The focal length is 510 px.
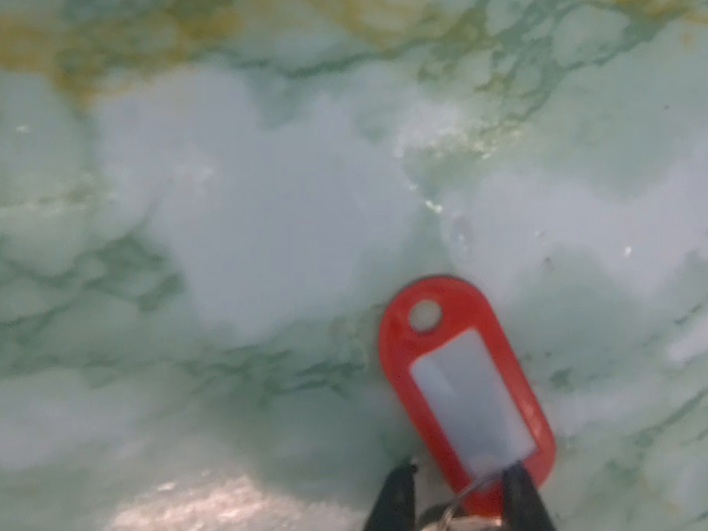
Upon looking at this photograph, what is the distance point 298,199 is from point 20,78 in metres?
0.04

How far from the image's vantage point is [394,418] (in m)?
0.10

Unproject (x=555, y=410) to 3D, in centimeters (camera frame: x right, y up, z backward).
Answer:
(4.0, -2.7, -9.8)

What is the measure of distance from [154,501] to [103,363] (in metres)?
0.03

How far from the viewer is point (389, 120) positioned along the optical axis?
8.1 cm

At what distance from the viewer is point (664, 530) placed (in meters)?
0.11

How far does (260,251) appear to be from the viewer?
87mm

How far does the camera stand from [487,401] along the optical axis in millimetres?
95

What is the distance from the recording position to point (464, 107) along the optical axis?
8.0cm

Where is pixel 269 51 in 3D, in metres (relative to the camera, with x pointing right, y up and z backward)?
(-0.012, 0.031, -0.078)

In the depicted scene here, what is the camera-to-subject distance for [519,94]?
7.9 cm

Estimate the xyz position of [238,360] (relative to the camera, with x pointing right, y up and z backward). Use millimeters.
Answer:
(-18, -14, -93)

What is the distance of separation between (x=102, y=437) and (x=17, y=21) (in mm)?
61

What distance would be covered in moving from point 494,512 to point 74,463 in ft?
0.24

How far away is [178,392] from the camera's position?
95 mm

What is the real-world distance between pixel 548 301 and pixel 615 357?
0.02 m

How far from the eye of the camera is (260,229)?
8.6 cm
